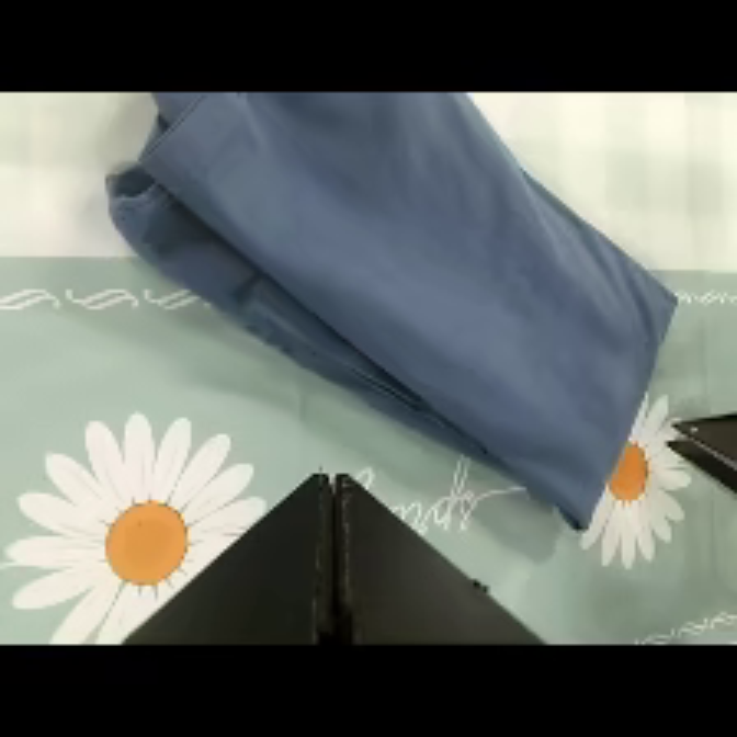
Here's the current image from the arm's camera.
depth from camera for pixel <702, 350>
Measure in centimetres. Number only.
55.3

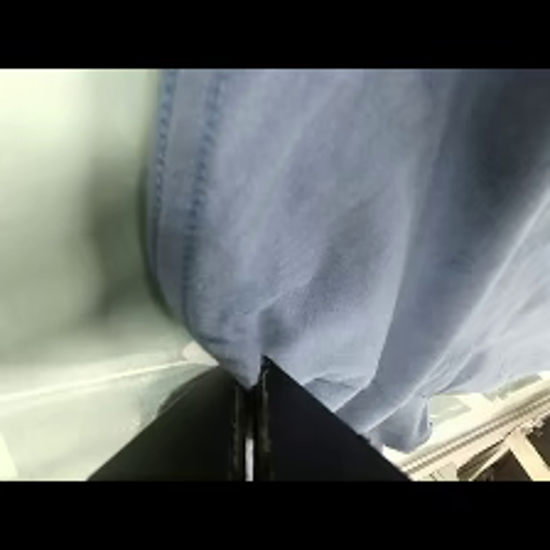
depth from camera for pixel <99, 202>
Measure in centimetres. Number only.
10.8

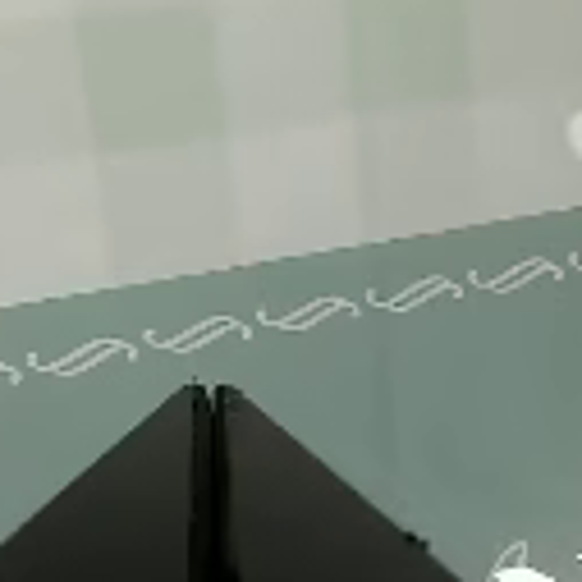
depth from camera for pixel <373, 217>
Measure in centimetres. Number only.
33.8

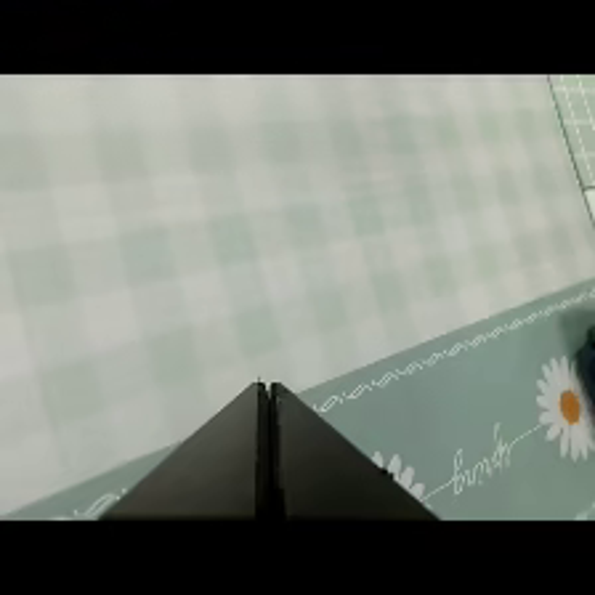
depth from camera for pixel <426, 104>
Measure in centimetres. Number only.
69.0

